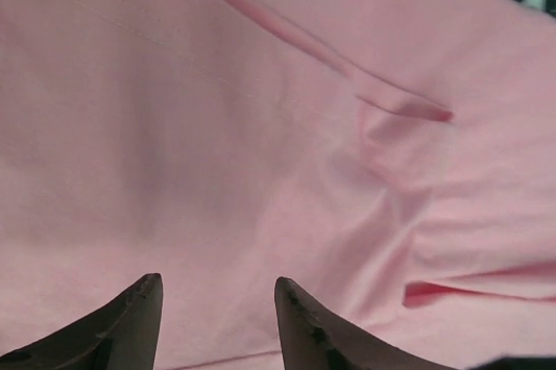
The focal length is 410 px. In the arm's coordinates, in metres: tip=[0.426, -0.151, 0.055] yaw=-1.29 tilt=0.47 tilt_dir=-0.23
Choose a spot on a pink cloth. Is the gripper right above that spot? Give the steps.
Pink cloth: at (345, 138)
Spot straight below the gripper: (199, 238)
Gap right in the image ≈ 0.063 m
Gap up in the image ≈ 0.044 m
Image right, in the arm's axes = (cos(yaw), sin(yaw)) = (cos(-1.29), sin(-1.29)) = (0.277, -0.961)
Image up, in the arm's axes = (-sin(yaw), cos(yaw)) = (0.961, 0.277)
Move = gap right · image right + gap up · image up = 0.063 · (0.277, -0.961) + 0.044 · (0.961, 0.277) = (0.060, -0.048) m
Target = tip + move = (0.426, -0.151) + (0.060, -0.048) = (0.486, -0.199) m
Distance to move = √(0.060² + (-0.048)²) = 0.077 m
Lined up (within 0.02 m)? 0.077 ≥ 0.02, so no
